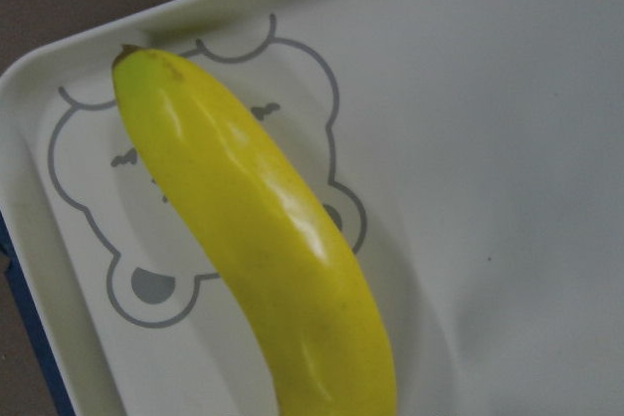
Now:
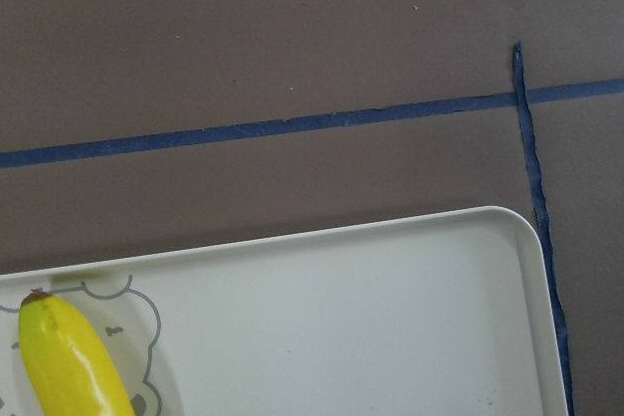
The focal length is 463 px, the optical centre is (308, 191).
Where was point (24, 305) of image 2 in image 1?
[117, 65]
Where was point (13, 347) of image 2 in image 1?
[115, 165]
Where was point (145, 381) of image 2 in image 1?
[333, 182]
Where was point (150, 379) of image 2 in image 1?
[340, 178]
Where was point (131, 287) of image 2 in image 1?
[278, 33]
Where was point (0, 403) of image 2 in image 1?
[115, 254]
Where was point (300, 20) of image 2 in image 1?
out of view
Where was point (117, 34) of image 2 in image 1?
out of view
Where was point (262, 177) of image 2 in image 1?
out of view
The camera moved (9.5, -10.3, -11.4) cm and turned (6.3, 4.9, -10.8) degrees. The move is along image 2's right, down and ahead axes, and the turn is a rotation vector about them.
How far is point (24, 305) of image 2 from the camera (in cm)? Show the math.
In image 1: (117, 65)
Lens distortion: small
Corrected for the turn = (117, 65) rotated by (-6.3, -4.9, 10.8) degrees = (98, 77)
Parallax in y = 77 - 305 = -228 px
Pixels from centre = 77 - 191 = -114 px
Depth = (focal length · move down - pixels from centre · move ahead) / parallax = (463 · (-10.3) - (-114) · (-11.4)) / (-228) = (-4768.9 - 1299.6) / (-228) = -6068.5 / (-228) = 26.6 cm
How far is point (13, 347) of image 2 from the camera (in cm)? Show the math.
In image 1: (115, 165)
Lens distortion: small
Corrected for the turn = (115, 165) rotated by (-6.3, -4.9, 10.8) degrees = (72, 175)
Parallax in y = 175 - 347 = -172 px
Pixels from centre = 175 - 191 = -16 px
Depth = (focal length · move down - pixels from centre · move ahead) / parallax = (463 · (-10.3) - (-16) · (-11.4)) / (-172) = (-4768.9 - 182.4) / (-172) = -4951.3 / (-172) = 28.8 cm
